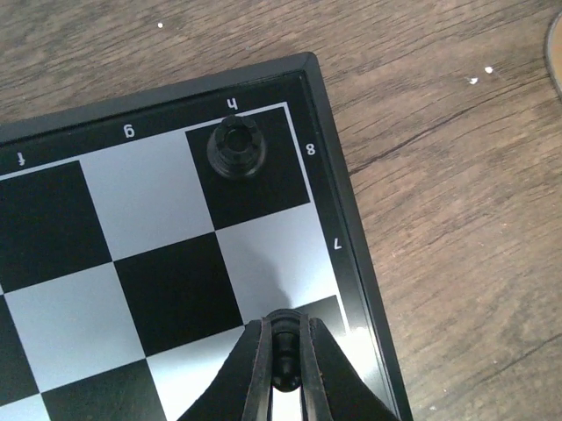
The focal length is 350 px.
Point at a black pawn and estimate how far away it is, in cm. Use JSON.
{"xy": [237, 148], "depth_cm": 10.2}
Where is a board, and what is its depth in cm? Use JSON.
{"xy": [141, 254], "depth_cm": 10.4}
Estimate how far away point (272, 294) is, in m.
0.111
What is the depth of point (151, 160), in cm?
10.3
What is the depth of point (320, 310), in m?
0.113
